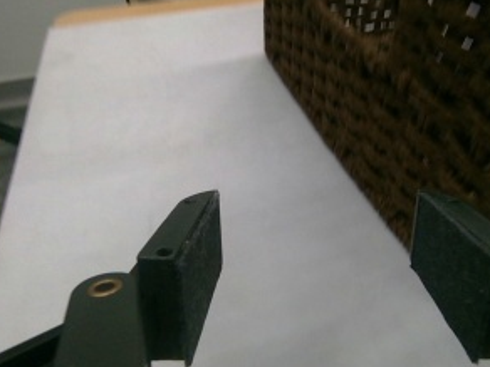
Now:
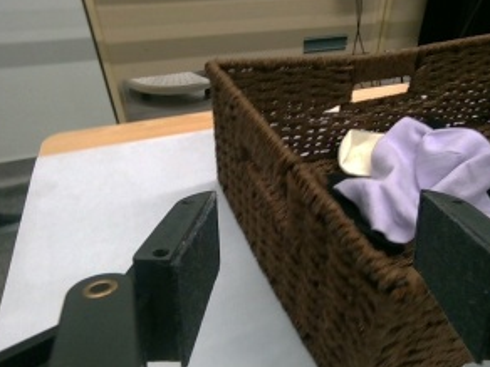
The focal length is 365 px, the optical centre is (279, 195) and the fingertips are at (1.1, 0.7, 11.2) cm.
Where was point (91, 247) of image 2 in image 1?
[118, 116]
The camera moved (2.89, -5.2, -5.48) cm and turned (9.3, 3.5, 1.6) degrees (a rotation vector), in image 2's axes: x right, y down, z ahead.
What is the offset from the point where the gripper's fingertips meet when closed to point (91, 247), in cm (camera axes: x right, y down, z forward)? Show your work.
Match in image 1: (118, 116)
Lens distortion: small
Without the rotation = (118, 116) rotated by (-9.3, -3.5, -1.6) degrees = (93, 180)
Shift in y = 180 - 247 = -67 px
Pixels from centre = 180 - 195 = -15 px
Depth = (focal length * move down - pixels from centre * move ahead) / shift = (365 * (-5.2) - (-15) * (-5.48)) / (-67) = (-1898 - 82.2) / (-67) = -1980.2 / (-67) = 29.6 cm
Right of the camera ≈ -15.4 cm
Down from the camera ≈ 4.3 cm
From the fingertips = (right, down, depth) - fingertips = (-15.4, 4.3, 29.6) - (1.1, 0.7, 11.2) = (-16.5, 3.6, 18.4) cm
If I closed now, would that point be between the fingertips? no
